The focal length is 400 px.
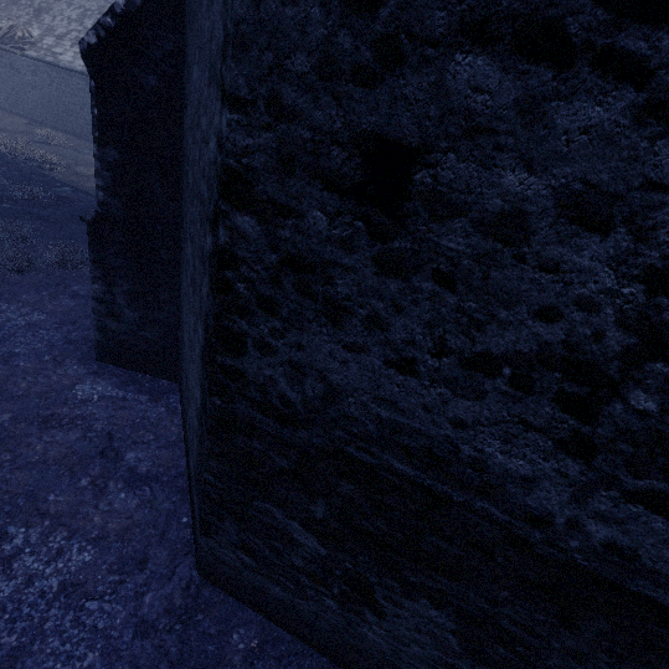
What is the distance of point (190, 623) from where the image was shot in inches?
138

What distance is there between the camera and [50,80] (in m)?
20.4

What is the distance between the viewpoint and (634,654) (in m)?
2.02

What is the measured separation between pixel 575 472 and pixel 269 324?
1.74 meters

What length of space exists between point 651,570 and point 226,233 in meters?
2.73

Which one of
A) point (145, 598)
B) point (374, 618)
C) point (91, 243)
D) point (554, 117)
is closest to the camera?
point (554, 117)

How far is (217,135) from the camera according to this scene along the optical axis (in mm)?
2267

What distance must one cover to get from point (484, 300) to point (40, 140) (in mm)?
22539

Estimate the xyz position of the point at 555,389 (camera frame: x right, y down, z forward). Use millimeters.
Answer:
(979, 243, 1698)

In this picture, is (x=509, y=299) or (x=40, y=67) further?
(x=40, y=67)

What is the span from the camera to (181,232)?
4979 mm

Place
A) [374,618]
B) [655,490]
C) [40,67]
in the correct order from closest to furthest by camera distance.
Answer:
1. [655,490]
2. [374,618]
3. [40,67]

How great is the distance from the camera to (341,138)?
1756 millimetres

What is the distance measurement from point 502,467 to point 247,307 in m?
1.64

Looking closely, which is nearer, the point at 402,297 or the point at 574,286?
the point at 574,286

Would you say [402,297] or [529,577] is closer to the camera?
[402,297]

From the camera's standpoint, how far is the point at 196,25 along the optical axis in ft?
10.3

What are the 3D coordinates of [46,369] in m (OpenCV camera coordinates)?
(-4.11, 0.51, 5.92)

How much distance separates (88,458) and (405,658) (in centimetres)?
399

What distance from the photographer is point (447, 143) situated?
1.57m

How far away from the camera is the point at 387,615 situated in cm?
282

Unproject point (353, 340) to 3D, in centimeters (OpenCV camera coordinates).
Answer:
(10, 4, 210)

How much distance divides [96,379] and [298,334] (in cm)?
496
